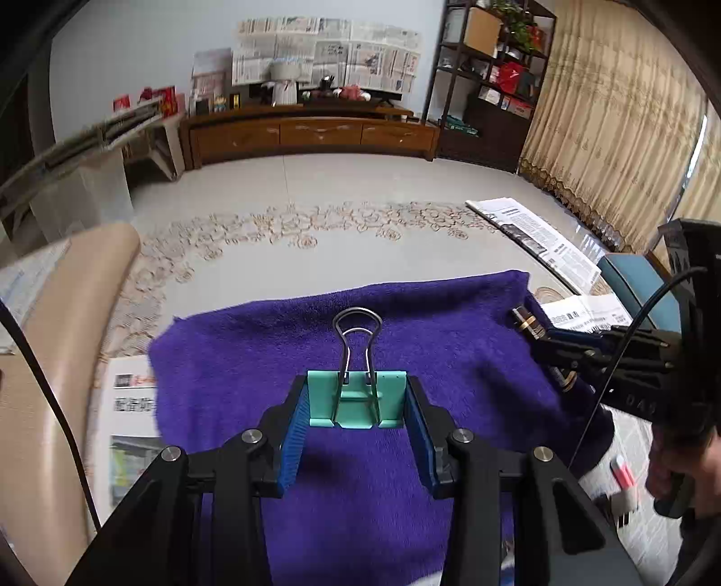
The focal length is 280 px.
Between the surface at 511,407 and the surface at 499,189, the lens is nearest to the surface at 511,407.
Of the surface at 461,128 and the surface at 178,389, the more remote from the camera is the surface at 461,128.
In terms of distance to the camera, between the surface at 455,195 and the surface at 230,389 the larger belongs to the surface at 455,195.
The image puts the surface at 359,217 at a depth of 37.7 cm.
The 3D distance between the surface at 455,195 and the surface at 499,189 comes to 56.9 cm.
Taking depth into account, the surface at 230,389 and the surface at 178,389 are 4.2 cm apart.
